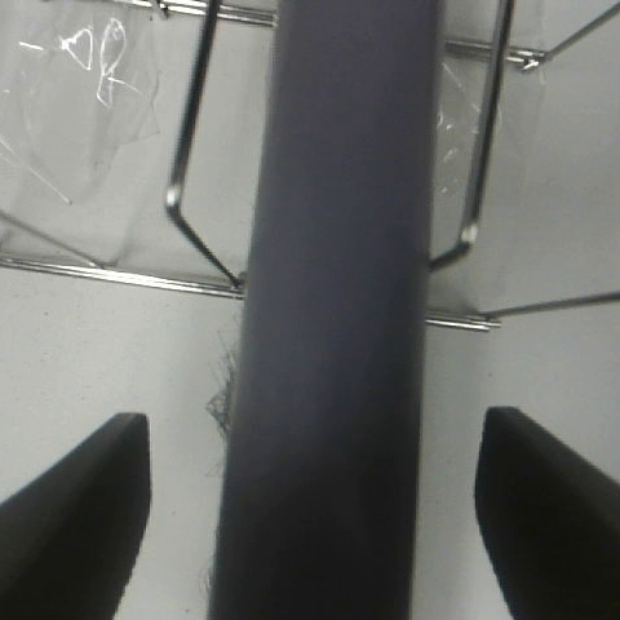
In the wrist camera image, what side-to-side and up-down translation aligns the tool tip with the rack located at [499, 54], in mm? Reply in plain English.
In the wrist camera view, aligning the jaws with the rack takes a move of 58 mm right and 68 mm up.

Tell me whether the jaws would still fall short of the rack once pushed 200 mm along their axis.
No

